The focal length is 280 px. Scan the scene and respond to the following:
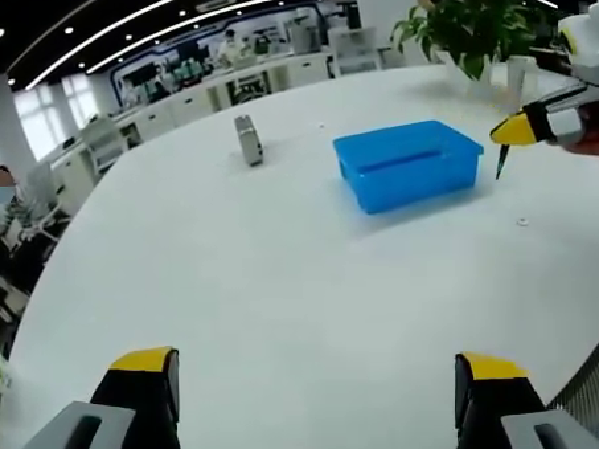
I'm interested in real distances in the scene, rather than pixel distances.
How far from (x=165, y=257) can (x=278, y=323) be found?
196 mm

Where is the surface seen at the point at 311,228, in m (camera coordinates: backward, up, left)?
(-0.314, -0.005, -0.013)

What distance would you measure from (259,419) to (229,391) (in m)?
0.03

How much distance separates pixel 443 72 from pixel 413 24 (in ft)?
1.44

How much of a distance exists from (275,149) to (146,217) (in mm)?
276

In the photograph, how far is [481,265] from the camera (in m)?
0.21

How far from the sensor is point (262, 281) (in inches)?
10.55

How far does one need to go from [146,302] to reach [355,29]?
3.03 meters

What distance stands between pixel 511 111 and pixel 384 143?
1.350 feet

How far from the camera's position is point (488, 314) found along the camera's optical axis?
17.6 centimetres

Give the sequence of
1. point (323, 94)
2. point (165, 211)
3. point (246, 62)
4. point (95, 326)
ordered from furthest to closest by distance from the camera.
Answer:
point (246, 62)
point (323, 94)
point (165, 211)
point (95, 326)

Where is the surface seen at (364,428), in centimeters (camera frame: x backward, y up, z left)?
(-14.2, -13.2, -3.9)

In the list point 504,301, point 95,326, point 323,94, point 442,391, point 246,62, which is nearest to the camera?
point 442,391

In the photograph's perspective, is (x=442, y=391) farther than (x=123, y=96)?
No

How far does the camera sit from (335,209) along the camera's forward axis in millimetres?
331

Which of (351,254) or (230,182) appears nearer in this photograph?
(351,254)

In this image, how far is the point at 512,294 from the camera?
0.592ft

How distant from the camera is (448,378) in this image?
151mm

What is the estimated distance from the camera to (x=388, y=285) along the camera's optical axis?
22.9cm

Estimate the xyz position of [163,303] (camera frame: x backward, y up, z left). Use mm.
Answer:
(-272, -87, 150)

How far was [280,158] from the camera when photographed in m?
0.48

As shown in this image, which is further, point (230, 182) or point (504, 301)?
point (230, 182)

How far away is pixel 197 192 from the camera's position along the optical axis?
460 mm
